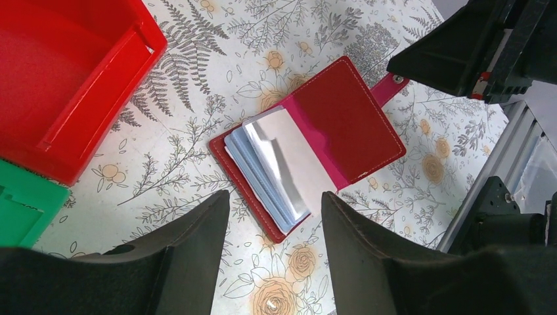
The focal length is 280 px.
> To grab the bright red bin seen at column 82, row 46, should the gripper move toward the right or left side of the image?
left
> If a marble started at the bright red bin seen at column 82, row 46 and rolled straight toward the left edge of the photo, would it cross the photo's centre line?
no
